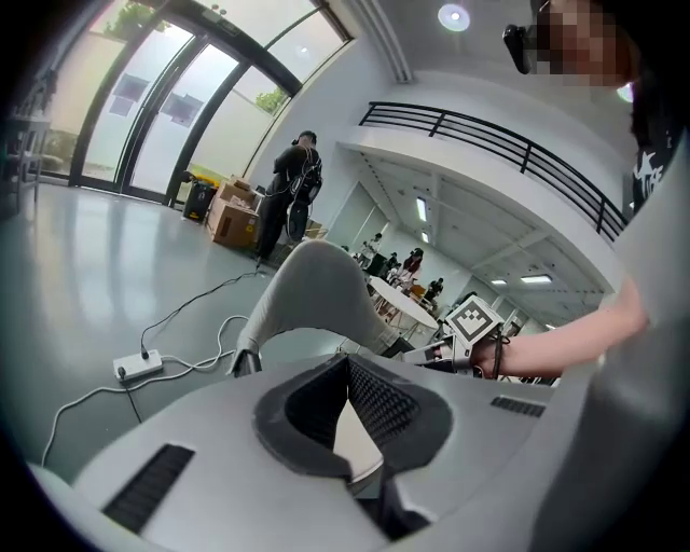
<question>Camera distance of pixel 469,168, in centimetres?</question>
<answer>159.0 centimetres</answer>
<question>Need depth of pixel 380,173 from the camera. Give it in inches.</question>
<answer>142.0 inches</answer>
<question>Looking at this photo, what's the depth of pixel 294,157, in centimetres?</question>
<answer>142.1 centimetres</answer>
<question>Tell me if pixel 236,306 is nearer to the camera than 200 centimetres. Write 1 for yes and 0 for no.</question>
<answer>1</answer>
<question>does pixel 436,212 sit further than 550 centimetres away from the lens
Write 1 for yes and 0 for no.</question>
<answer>0</answer>
